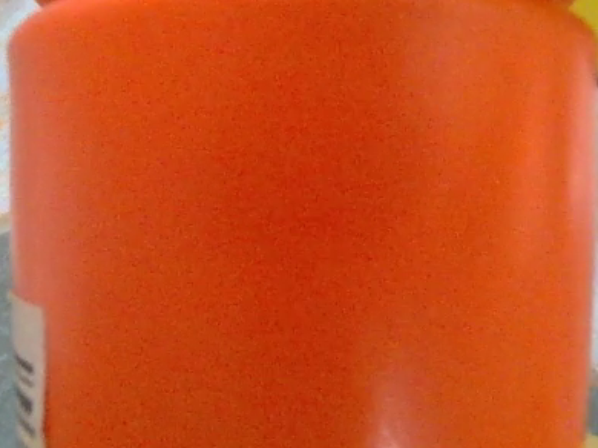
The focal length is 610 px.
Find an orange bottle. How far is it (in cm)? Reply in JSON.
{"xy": [305, 65], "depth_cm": 4.3}
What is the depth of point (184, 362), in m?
0.046
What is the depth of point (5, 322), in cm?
45.1
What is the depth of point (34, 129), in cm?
5.1
